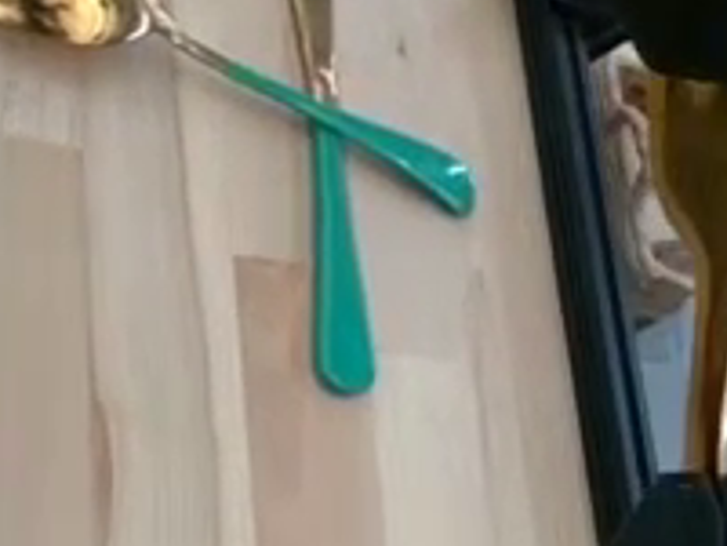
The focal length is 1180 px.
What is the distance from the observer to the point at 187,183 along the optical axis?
15.12 inches

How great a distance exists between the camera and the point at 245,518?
14.05 inches

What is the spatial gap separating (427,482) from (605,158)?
0.170 meters

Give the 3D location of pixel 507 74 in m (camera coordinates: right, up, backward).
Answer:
(0.061, 0.083, -0.495)

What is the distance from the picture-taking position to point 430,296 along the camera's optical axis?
1.407 ft

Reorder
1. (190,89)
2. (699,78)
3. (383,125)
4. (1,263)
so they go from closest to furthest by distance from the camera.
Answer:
(699,78) < (1,263) < (190,89) < (383,125)

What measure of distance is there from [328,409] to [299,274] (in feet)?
0.149

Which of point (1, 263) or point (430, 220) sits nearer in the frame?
point (1, 263)

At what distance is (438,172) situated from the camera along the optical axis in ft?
1.458

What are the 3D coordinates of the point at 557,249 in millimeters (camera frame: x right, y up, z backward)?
(80, 10, -475)

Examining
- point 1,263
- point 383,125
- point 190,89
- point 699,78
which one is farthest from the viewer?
point 383,125

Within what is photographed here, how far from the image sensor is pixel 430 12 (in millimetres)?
479

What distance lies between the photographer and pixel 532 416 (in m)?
0.440

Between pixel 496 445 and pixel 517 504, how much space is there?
0.89 inches

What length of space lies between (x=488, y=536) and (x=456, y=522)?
0.015 meters

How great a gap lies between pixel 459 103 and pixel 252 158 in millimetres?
106

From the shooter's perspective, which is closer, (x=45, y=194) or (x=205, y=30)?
(x=45, y=194)

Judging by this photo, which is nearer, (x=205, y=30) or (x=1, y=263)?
(x=1, y=263)

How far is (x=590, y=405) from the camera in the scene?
0.454 meters

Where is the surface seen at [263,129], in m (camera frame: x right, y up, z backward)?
(-0.031, 0.047, -0.409)

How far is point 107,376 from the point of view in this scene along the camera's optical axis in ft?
1.136

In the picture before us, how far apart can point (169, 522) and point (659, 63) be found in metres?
0.265

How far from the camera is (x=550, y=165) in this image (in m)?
0.485
